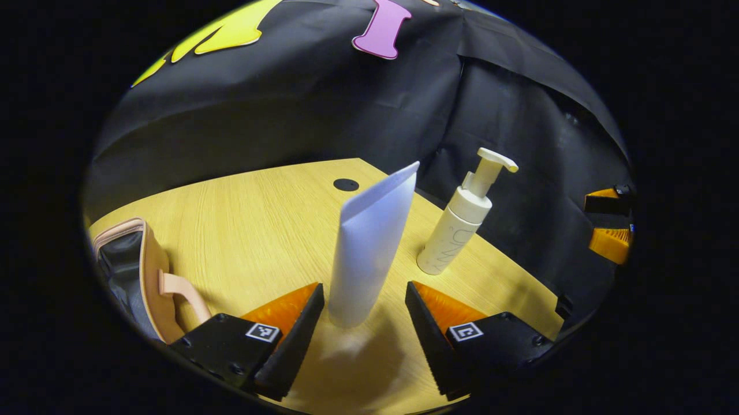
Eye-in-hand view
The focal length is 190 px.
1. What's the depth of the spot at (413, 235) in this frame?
The camera is 29.7cm from the spot at (413, 235).
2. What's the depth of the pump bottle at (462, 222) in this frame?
The camera is 17.4cm from the pump bottle at (462, 222).
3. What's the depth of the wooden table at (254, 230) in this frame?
The camera is 22.4cm from the wooden table at (254, 230).
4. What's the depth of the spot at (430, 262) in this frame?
The camera is 22.2cm from the spot at (430, 262).
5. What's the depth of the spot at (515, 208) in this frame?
The camera is 59.7cm from the spot at (515, 208).
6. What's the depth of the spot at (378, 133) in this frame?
The camera is 50.9cm from the spot at (378, 133).
